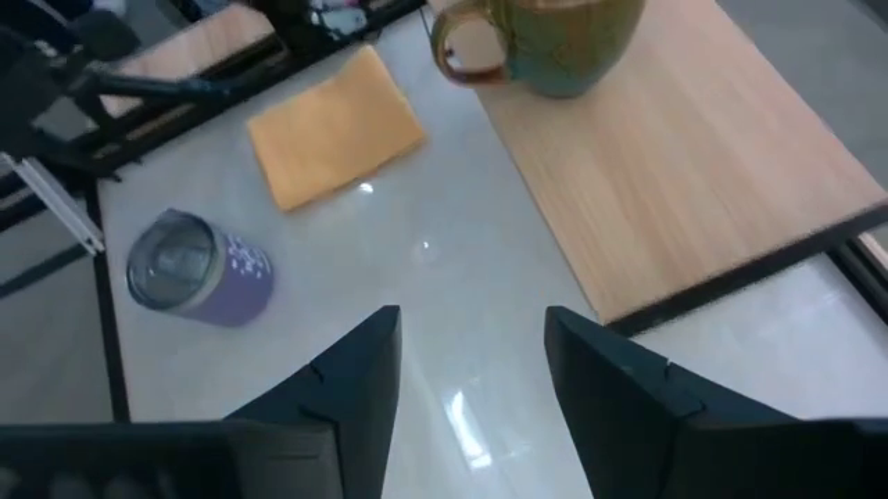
Along the approach direction, how far is the shelf board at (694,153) past the fingertips? A rough figure will do. Tell me briefly.
Looks like 22 centimetres.
which direction should the robot hand go, and how much, to face the shelf board straight on
A rough figure will do. Answer in a sentence.
Move 17 centimetres right and 1 centimetre up to align with the shelf board.
